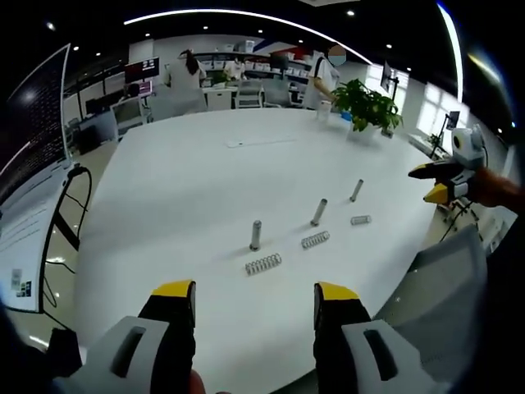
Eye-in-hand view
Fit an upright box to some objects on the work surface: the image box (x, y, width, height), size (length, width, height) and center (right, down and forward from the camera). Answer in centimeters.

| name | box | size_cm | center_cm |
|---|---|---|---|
| metal bolt | [249, 220, 13, 31] | [1.2, 0.9, 5.9] | [-1.0, 6.0, 24.8] |

